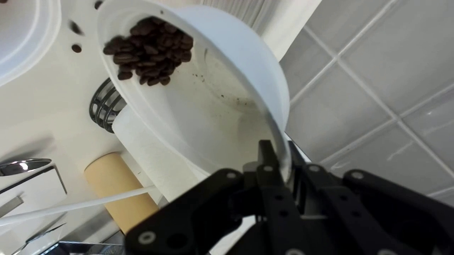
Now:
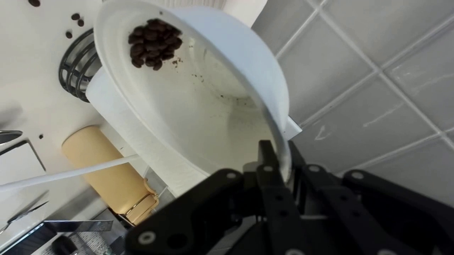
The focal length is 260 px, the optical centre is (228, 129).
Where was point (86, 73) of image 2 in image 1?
[114, 108]
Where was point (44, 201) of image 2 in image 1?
[62, 223]
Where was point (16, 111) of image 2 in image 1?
[48, 140]
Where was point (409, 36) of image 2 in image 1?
[427, 88]
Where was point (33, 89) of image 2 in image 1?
[65, 121]
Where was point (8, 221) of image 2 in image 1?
[26, 241]
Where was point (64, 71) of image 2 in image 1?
[94, 105]
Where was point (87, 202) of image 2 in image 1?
[100, 223]
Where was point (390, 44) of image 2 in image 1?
[408, 94]
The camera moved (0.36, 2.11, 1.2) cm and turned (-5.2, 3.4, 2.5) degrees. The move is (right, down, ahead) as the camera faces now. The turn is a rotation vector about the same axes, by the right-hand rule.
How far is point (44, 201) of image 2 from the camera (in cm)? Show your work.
Same point in image 1: (62, 223)
Lens distortion: small
Without the rotation = (62, 223) rotated by (5.2, -3.4, -2.5) degrees = (49, 208)
Shift in y = 208 - 201 = 7 px, too small to triangulate
Estimated depth: about 81.6 cm
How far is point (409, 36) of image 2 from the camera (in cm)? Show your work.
Same point in image 1: (427, 88)
Lens distortion: small
Without the rotation = (427, 88) rotated by (5.2, -3.4, -2.5) degrees = (405, 57)
Shift in y = 57 - 36 = 21 px
Pixels from centre = 57 - 129 = -72 px
Depth = (focal length * move down - pixels from centre * move ahead) / shift = (260 * 2.11 - (-72) * 1.2) / 21 = (548.6 - (-86.4)) / 21 = 635 / 21 = 30.2 cm
